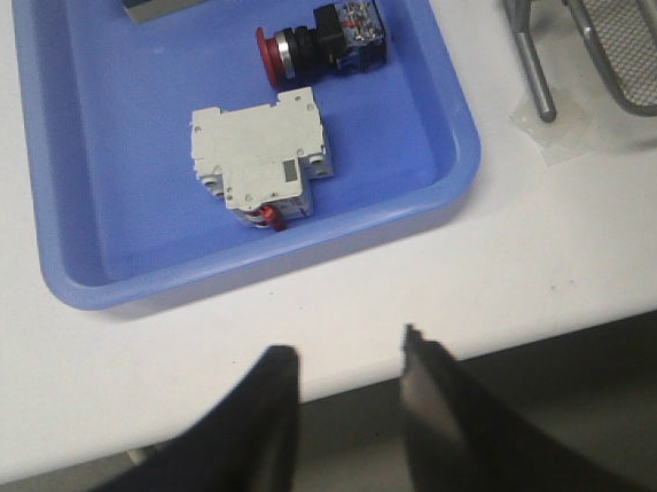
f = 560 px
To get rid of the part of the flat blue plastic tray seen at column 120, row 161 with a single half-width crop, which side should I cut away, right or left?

Left

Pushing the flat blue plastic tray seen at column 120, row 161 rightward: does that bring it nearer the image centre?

Yes

